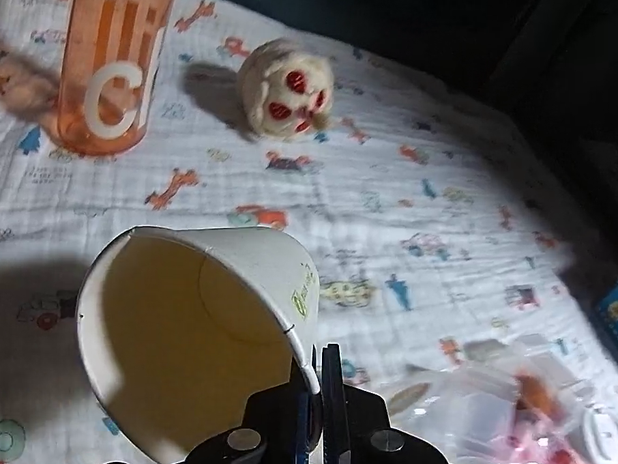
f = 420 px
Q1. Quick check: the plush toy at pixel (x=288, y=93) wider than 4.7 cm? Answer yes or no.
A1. Yes

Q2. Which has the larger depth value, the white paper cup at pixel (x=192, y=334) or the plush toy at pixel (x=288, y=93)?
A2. plush toy

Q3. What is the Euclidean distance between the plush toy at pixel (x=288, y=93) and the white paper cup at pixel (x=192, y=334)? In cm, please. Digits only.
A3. 23.8

